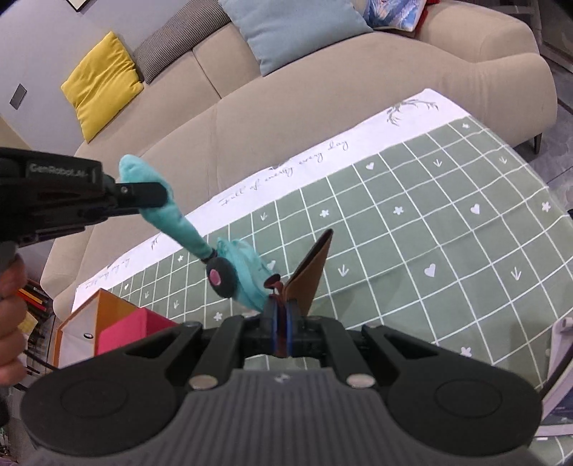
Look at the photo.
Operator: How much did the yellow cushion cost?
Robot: The photo can't tell me that.
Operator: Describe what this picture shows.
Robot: A black gripper and a teal item with a dark round part are seen above a checked cloth with small hearts, with a beige sofa and cushions behind.
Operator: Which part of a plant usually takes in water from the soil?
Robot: The roots usually take in water from the soil.
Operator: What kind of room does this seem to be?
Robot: It looks like a living room.
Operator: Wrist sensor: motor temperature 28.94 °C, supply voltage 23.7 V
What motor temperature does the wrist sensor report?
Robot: The motor temperature is 28.94 °C.
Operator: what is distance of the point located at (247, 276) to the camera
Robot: 20.7 cm
